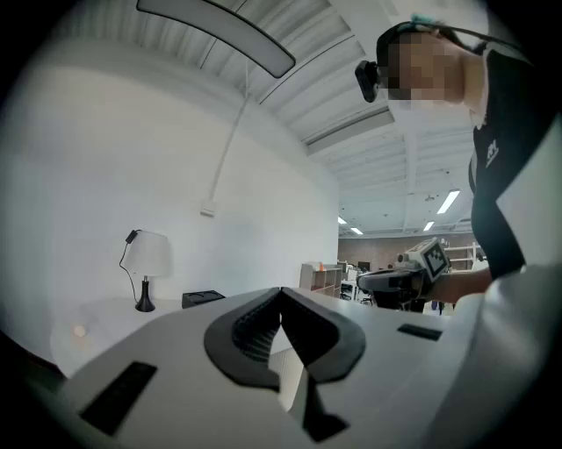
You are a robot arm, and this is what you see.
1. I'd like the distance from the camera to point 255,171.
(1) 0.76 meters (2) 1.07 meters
2
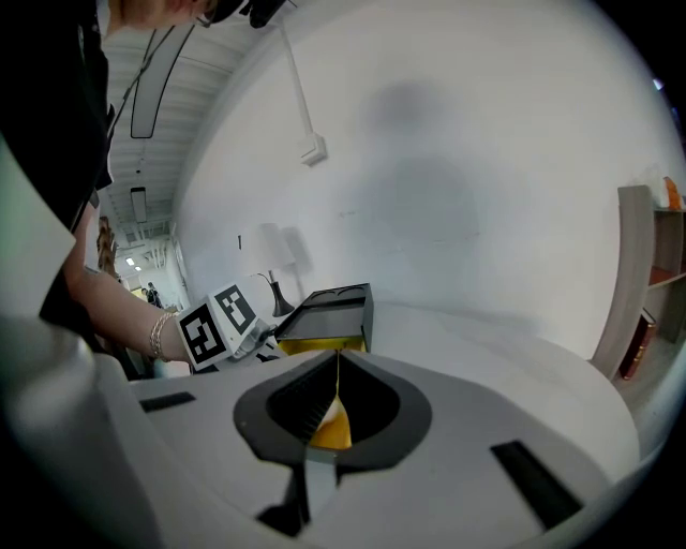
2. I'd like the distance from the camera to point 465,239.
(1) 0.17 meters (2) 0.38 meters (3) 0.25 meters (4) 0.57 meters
2
